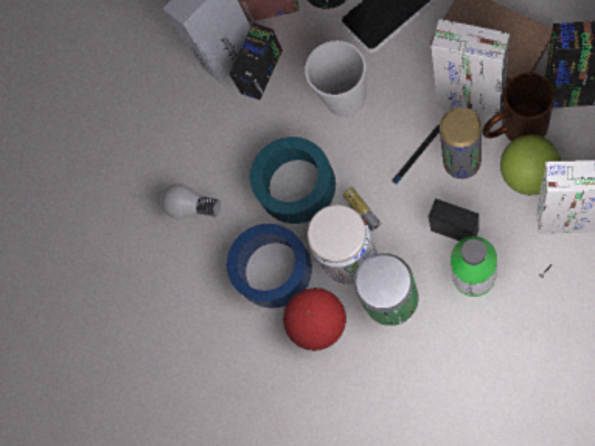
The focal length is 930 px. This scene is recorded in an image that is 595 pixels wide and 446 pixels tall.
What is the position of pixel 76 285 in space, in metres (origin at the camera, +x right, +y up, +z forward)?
(-0.297, -0.085, 1.325)

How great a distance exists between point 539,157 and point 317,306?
345 millimetres

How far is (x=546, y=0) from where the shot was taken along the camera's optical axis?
1.315 m

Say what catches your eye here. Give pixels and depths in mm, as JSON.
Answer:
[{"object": "bulb", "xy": [187, 202], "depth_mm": 1285}, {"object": "box", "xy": [210, 20], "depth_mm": 1246}, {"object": "bottle", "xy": [474, 266], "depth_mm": 1110}]

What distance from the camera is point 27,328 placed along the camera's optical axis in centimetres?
132.1

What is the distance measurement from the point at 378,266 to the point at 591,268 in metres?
0.297

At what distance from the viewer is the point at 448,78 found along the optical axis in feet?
3.952

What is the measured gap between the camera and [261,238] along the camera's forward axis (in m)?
1.261

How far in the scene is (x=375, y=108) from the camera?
1317mm

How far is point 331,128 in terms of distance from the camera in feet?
4.334

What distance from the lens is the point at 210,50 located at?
129.3 centimetres

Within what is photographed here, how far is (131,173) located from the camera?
1.357 m

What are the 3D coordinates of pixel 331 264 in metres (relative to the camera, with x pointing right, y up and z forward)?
(0.043, -0.052, 1.153)
